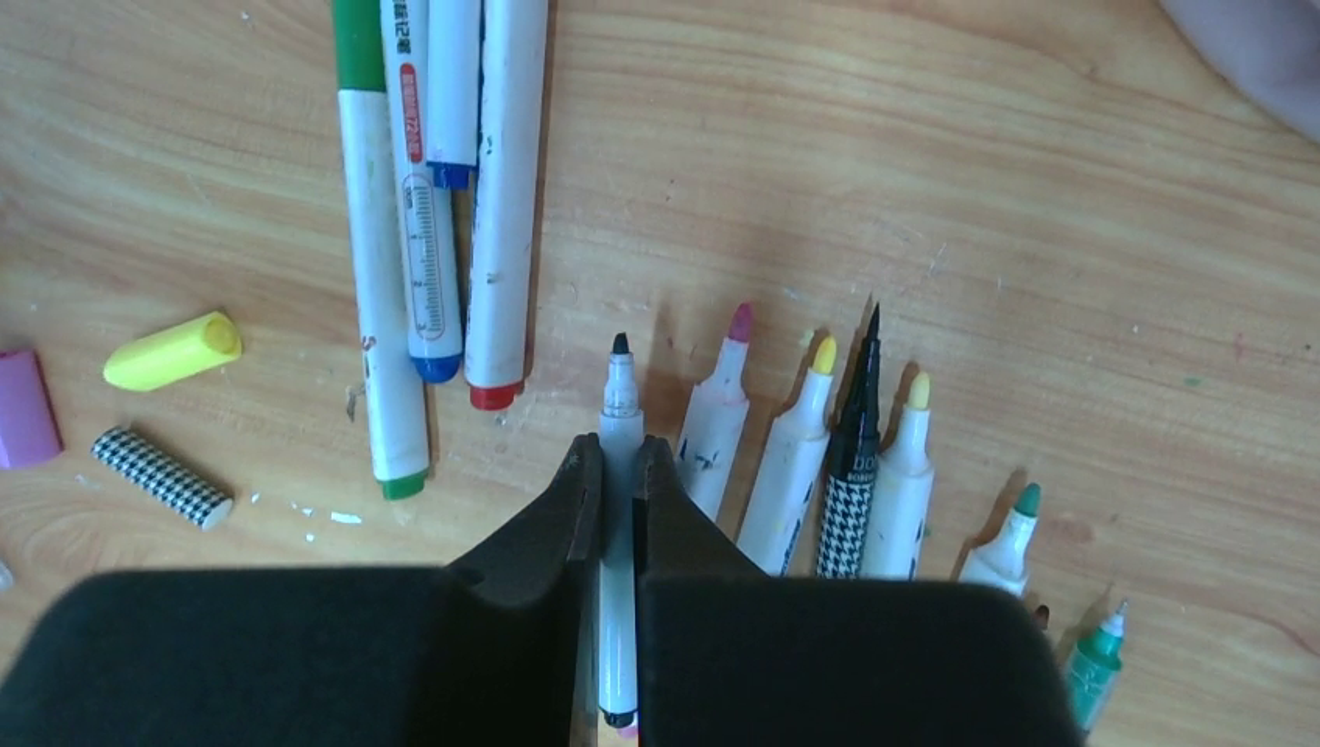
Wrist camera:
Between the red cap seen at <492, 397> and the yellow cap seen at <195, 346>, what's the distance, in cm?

approximately 7.5 cm

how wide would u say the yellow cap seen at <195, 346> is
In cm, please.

approximately 1.2 cm

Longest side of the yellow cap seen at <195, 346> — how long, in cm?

approximately 3.4 cm

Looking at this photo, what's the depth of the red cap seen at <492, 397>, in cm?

approximately 15.0 cm

